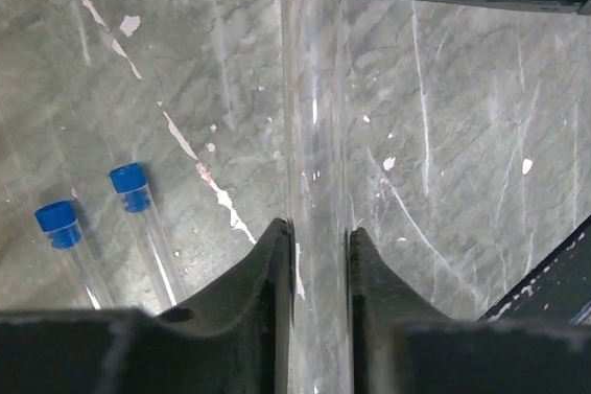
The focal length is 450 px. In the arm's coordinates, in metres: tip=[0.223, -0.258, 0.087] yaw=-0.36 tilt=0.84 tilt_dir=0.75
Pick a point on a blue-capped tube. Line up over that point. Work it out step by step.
Blue-capped tube: pixel (57, 223)
Spot straight below the gripper: (258, 191)
Offset right in the image ≈ -0.085 m
Offset up in the image ≈ -0.005 m
Image right, in the arm's axes = (cos(yaw), sin(yaw)) = (cos(-0.36), sin(-0.36)) = (0.936, -0.352)
Image up, in the arm's axes = (-sin(yaw), cos(yaw)) = (0.352, 0.936)
Move = offset right · image right + offset up · image up = -0.085 · (0.936, -0.352) + (-0.005) · (0.352, 0.936) = (-0.081, 0.025) m
Target = tip + move = (0.223, -0.258) + (-0.081, 0.025) = (0.142, -0.233) m
Distance to move = √((-0.081)² + 0.025²) = 0.085 m
Already lined up (within 0.02 m)? 0.085 ≥ 0.02, so no
